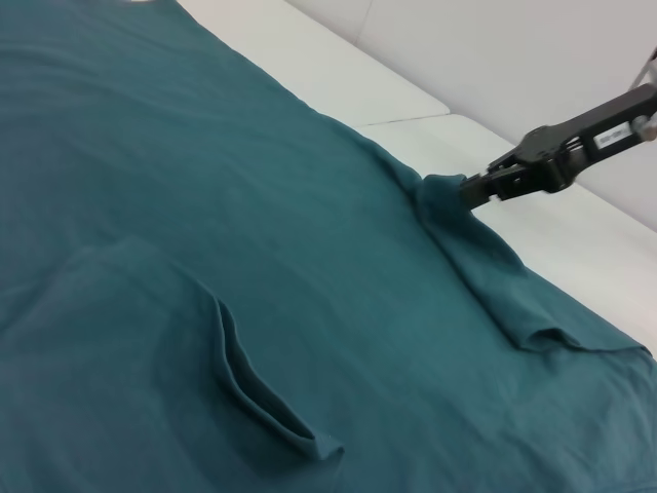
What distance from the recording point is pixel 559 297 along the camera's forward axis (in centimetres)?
50.1

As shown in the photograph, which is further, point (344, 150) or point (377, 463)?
point (344, 150)

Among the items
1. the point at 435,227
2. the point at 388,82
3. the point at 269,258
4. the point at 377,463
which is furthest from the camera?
the point at 388,82

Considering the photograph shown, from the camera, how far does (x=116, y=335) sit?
29.4cm

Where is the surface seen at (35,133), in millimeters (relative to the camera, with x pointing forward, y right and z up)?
(428, -194, 79)

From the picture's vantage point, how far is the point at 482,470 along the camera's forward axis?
0.322 m

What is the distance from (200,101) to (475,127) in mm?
396

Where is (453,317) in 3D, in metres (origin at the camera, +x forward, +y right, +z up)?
(0.428, 0.090, -0.047)

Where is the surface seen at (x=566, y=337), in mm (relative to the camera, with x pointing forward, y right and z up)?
(445, 172, -62)

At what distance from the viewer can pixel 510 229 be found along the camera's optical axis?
1.937ft

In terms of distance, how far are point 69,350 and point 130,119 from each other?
0.259m

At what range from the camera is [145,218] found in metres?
0.394

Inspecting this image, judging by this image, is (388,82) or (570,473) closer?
(570,473)

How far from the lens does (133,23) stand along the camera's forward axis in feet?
2.200

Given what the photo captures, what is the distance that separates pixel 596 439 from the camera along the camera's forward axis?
37.5 cm

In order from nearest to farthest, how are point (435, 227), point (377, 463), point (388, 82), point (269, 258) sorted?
point (377, 463)
point (269, 258)
point (435, 227)
point (388, 82)

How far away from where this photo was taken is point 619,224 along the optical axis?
2.339 feet

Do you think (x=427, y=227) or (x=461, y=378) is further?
(x=427, y=227)

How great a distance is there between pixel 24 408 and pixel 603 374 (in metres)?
0.361

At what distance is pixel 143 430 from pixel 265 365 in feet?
0.256

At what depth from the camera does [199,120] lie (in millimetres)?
535

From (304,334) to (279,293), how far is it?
36 mm

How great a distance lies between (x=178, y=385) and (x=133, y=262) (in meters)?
0.069
